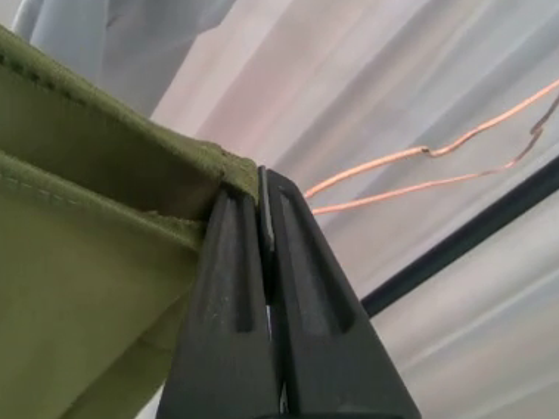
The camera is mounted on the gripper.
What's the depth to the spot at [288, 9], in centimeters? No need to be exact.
97 centimeters
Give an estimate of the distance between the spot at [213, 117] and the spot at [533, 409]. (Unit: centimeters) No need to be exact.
106 centimeters
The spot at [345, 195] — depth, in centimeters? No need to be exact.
111 centimeters
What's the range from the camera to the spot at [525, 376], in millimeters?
1233 millimeters
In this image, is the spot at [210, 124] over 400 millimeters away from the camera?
yes
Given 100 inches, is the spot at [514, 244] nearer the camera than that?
yes
